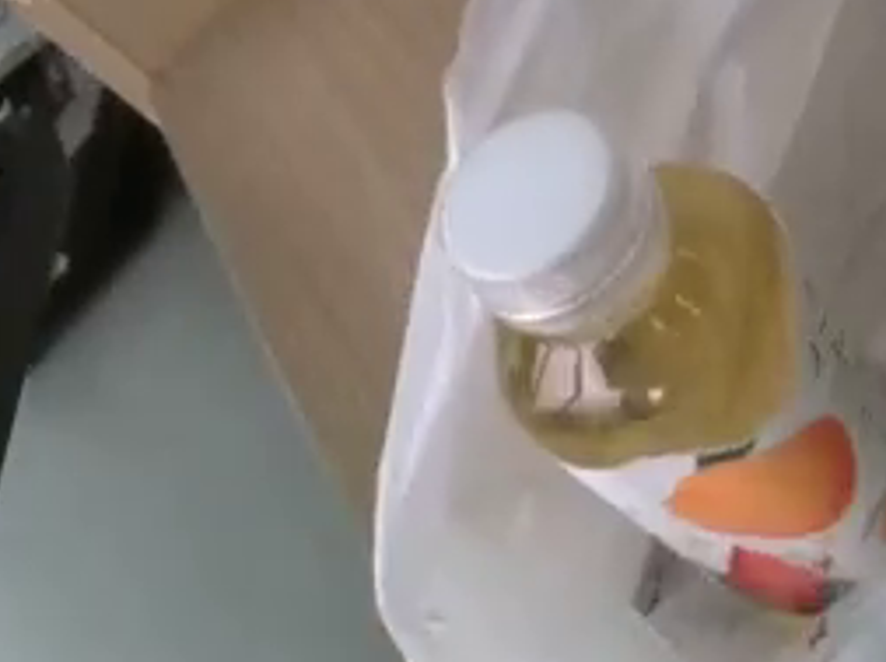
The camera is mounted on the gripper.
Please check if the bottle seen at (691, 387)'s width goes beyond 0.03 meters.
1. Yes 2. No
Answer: 1.
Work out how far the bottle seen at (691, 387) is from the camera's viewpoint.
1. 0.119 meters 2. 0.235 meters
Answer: 2.
